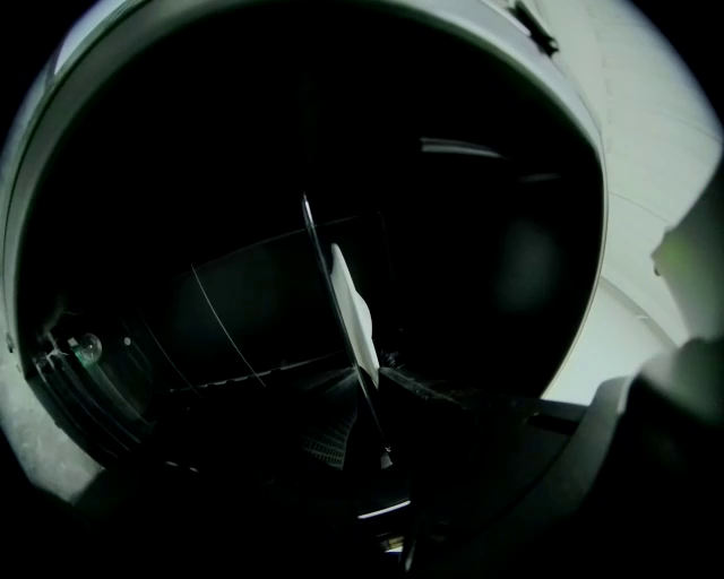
The distance from the camera to the spot at (250, 371) is 12.4 inches.
The distance from the camera to the spot at (397, 359) is 10.6 inches.
